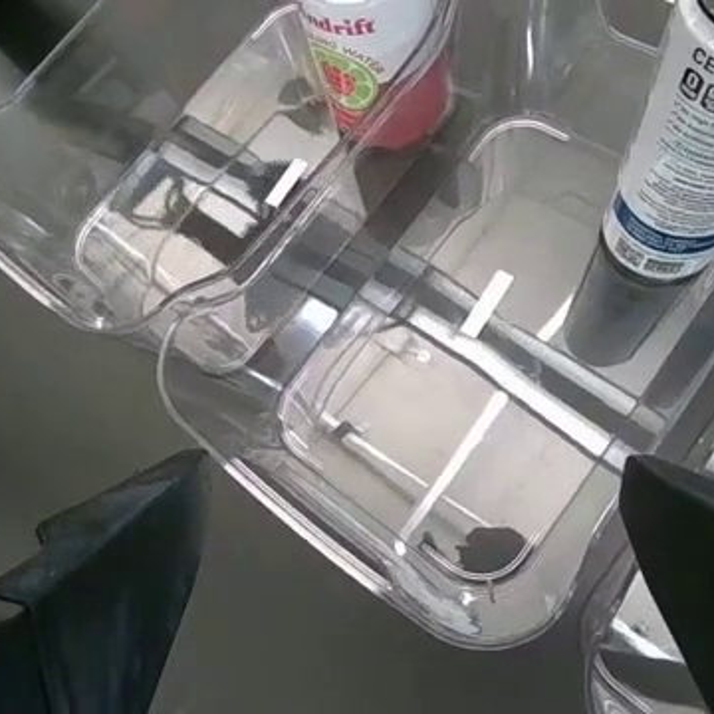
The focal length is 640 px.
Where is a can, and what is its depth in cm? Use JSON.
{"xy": [365, 32], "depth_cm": 27.8}
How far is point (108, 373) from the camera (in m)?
0.371
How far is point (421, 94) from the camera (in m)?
0.328
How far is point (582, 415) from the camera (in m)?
0.312
